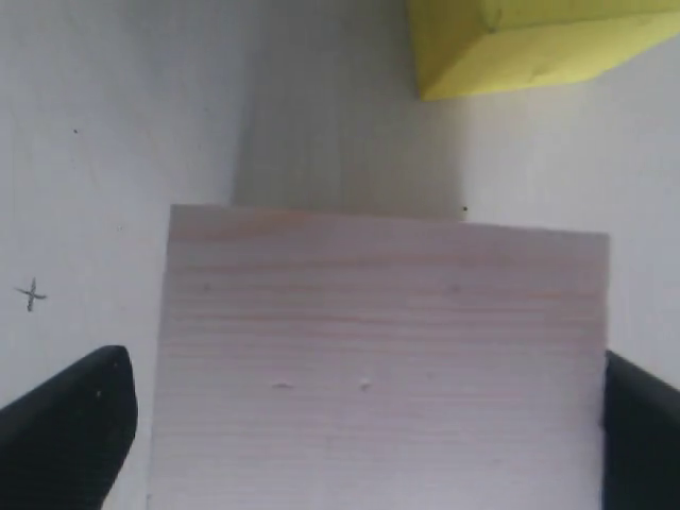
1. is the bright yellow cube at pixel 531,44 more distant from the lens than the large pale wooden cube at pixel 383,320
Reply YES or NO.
YES
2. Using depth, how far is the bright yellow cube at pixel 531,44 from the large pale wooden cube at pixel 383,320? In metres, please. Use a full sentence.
The distance of the bright yellow cube at pixel 531,44 from the large pale wooden cube at pixel 383,320 is about 0.081 m.
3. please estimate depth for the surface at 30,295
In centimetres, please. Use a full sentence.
From where the picture was taken, the surface at 30,295 is about 16.8 cm away.
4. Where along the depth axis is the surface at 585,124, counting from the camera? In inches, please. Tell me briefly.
The surface at 585,124 sits 7.2 in from the camera.
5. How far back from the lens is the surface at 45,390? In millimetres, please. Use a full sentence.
The surface at 45,390 lies at roughly 95 mm from the camera.
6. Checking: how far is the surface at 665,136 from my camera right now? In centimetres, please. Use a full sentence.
Looking through the camera, the surface at 665,136 is about 18.5 cm away.
